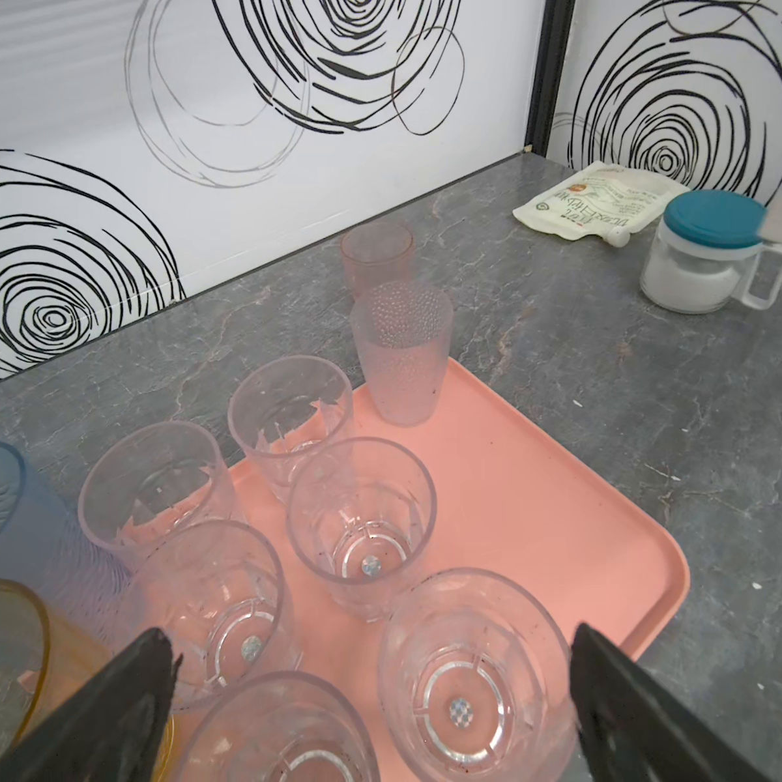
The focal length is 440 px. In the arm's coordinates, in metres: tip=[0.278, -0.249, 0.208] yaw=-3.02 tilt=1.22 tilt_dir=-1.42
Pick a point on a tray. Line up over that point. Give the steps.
Tray: at (535, 519)
Where the gripper would land: (400, 762)
Offset right in the picture: about 0.106 m
Offset up in the picture: about 0.129 m
Picture right, in the arm's axes = (cos(yaw), sin(yaw)) = (cos(-3.02), sin(-3.02)) = (-0.993, -0.121)
Picture up, in the arm's axes = (-sin(yaw), cos(yaw)) = (0.121, -0.993)
Move = offset right * picture right + offset up * picture up = 0.106 * (-0.993, -0.121) + 0.129 * (0.121, -0.993) = (-0.090, -0.141) m
Goal = tip + move = (0.278, -0.249) + (-0.090, -0.141) = (0.188, -0.390) m
Length of the move = sqrt((-0.090)^2 + (-0.141)^2) = 0.167 m
Already lined up (within 0.02 m)? 0.167 >= 0.02, so no
